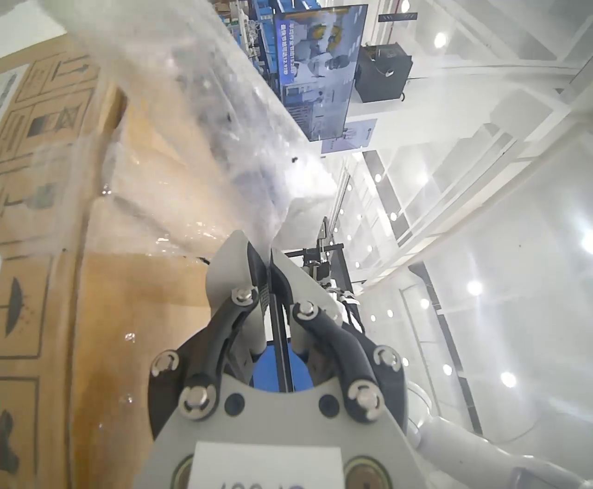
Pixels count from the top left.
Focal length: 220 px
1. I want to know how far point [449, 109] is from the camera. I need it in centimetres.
approximately 347.8 cm
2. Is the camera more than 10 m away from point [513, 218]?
no
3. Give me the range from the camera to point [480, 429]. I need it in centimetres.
approximately 394.9 cm
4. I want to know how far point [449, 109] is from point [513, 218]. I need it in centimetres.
approximately 262.3 cm
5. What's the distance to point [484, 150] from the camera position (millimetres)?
approximately 4081 mm
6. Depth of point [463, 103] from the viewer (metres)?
approximately 3.396 m
